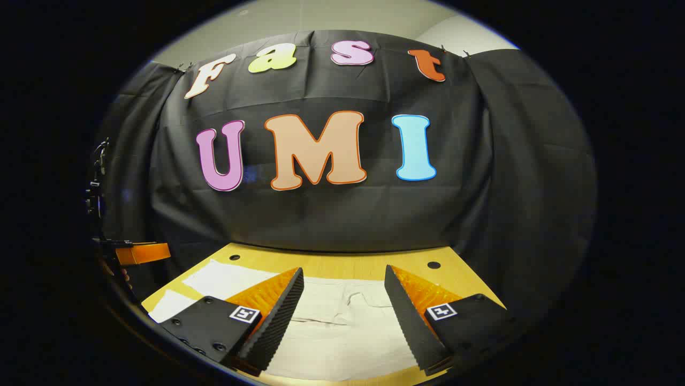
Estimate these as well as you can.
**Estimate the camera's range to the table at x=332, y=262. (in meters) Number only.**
0.585

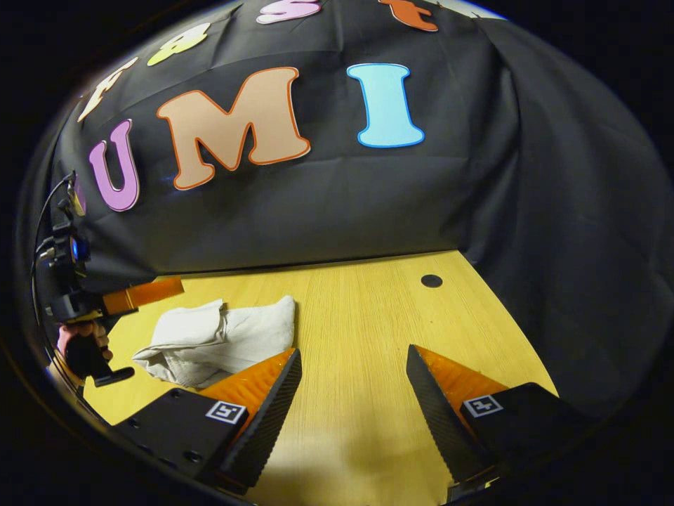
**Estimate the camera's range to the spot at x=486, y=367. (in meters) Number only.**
0.269

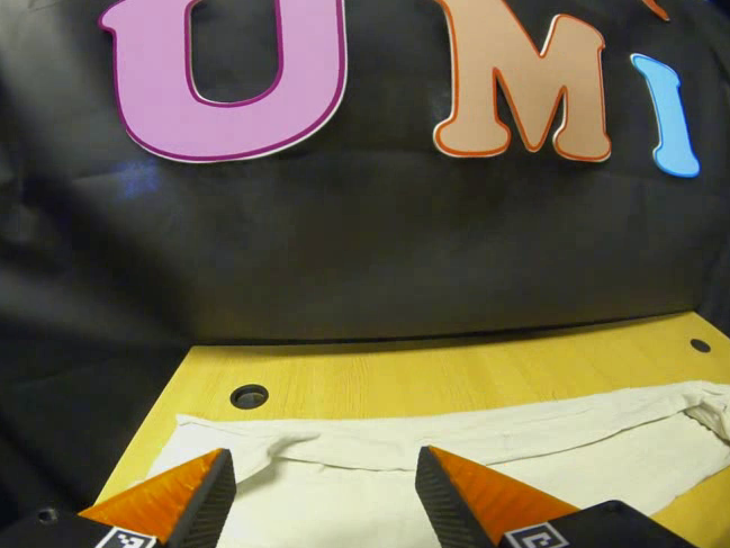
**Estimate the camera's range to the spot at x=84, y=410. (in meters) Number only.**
0.429

